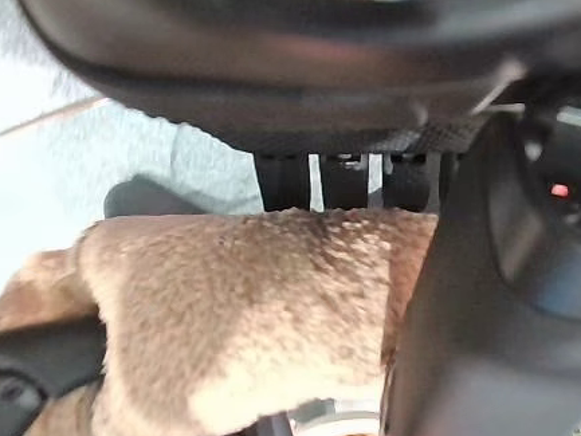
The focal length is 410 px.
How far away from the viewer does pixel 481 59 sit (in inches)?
1.96

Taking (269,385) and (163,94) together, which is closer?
(163,94)

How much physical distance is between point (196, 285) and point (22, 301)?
0.190ft

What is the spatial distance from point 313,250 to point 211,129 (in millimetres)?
36

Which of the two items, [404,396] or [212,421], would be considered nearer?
[404,396]

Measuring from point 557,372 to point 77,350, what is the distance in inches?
4.56

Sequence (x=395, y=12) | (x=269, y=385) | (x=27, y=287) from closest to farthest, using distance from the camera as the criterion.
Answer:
(x=395, y=12) < (x=269, y=385) < (x=27, y=287)

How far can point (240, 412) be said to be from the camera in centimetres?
10.3

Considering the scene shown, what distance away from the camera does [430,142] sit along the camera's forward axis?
0.073 meters

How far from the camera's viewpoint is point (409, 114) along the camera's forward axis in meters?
0.062

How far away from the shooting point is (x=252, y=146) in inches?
3.57

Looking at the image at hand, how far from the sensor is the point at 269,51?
0.055 metres

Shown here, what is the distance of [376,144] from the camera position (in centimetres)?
8.2

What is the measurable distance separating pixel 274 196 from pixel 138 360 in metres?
0.057

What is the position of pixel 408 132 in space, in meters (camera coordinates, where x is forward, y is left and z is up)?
(0.069, -0.020, 0.015)

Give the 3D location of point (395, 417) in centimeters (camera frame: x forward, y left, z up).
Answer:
(8.3, -2.3, -4.4)

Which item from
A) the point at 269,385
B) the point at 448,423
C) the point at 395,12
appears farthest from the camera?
the point at 269,385

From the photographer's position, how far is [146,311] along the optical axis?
10.9cm

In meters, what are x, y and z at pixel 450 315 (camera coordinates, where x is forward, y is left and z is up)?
(0.062, -0.026, -0.016)

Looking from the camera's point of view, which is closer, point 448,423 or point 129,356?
point 448,423

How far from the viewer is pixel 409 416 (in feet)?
0.255

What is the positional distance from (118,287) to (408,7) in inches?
3.83

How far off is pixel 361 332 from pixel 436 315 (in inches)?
1.04
